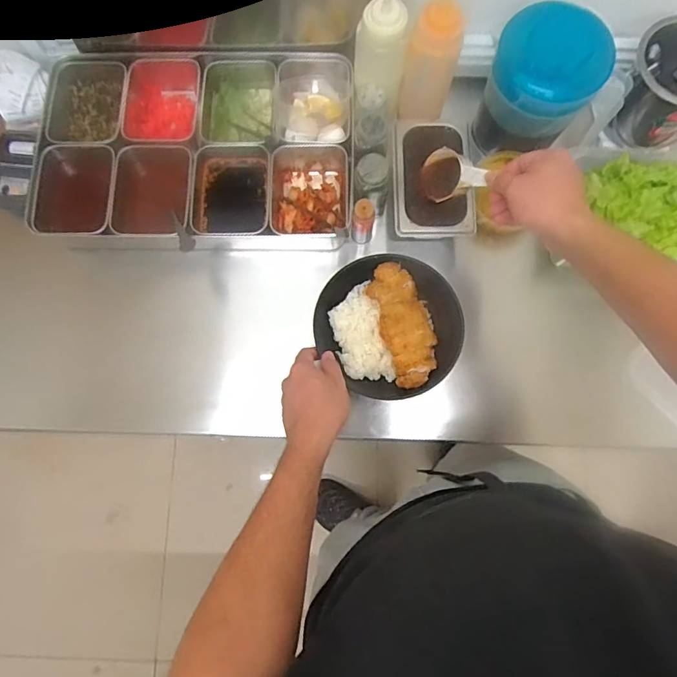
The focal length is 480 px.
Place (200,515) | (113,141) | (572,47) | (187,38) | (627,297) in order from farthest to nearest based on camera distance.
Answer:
(200,515) > (187,38) > (113,141) > (572,47) > (627,297)

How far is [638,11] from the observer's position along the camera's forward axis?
26.11 inches

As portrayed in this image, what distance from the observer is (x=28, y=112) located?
2.211 feet

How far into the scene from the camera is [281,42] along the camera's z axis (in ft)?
2.262

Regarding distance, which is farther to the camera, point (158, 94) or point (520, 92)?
point (158, 94)

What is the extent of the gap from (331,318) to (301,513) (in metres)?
0.266

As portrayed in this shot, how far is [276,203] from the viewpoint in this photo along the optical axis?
668 millimetres

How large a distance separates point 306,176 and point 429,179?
0.652 feet

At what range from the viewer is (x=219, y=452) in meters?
1.376

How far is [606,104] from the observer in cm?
58.2

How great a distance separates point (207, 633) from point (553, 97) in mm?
650

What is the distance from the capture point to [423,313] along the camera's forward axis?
61.2cm

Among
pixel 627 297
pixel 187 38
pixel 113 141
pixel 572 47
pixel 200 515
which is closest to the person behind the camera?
pixel 627 297

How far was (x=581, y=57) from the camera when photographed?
0.545 m

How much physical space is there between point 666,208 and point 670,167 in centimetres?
5.9

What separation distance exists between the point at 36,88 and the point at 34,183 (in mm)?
144

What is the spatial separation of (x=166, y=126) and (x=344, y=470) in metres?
0.943

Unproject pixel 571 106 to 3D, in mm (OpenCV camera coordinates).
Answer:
(281, -280, 574)

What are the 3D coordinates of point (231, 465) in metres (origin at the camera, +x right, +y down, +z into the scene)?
(-0.311, 0.369, 1.385)

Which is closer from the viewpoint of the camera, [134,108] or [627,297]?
[627,297]

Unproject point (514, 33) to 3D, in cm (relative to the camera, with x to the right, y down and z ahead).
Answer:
(20.5, -35.6, 55.5)

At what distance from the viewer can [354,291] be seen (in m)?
0.622

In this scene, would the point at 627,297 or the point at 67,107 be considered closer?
the point at 627,297
